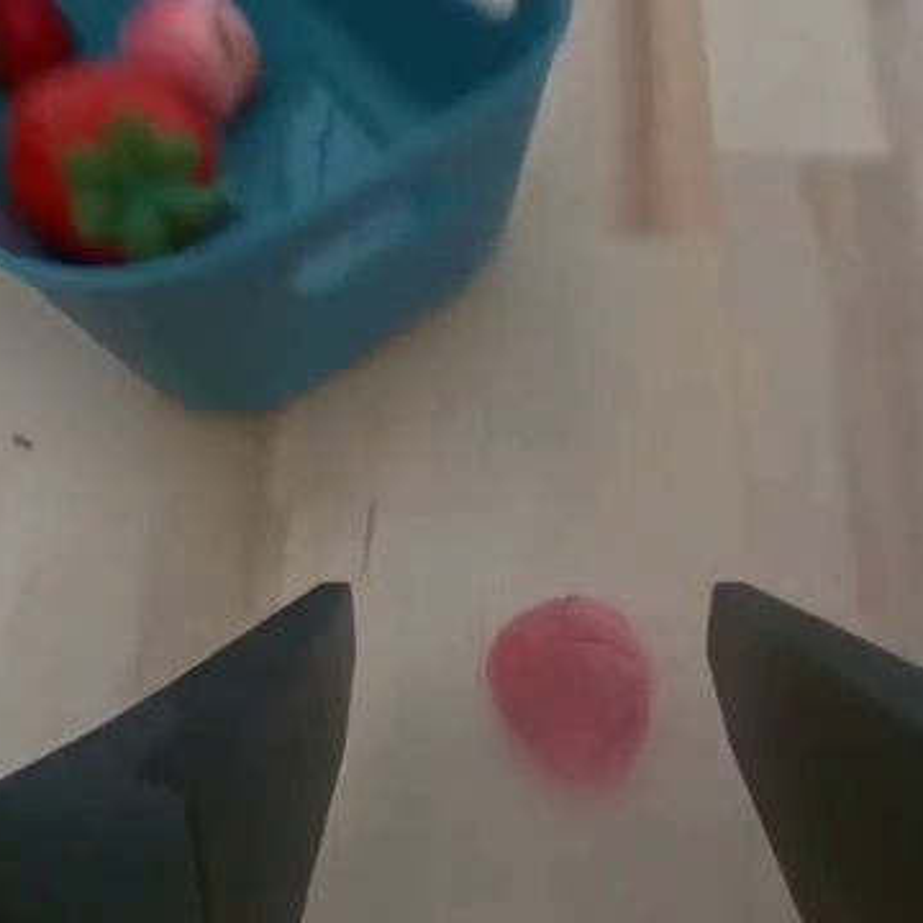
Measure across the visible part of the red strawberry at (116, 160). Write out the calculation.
Physical span ≈ 4.0 cm
Endpoints: (10, 171), (219, 150)
Span in the image = √((219 − 10)² + (171 − 150)²) = 210 px
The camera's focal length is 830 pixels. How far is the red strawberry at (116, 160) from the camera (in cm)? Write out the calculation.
Depth = focal length × physical span / span in the image = 830 × 4.0 / 210 = 15.8 cm
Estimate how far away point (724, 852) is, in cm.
13.8
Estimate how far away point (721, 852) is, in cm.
13.8
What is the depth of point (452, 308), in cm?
18.0
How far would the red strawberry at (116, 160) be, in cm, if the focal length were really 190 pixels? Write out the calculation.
Depth = focal length × physical span / span in the image = 190 × 4.0 / 210 = 3.6 cm
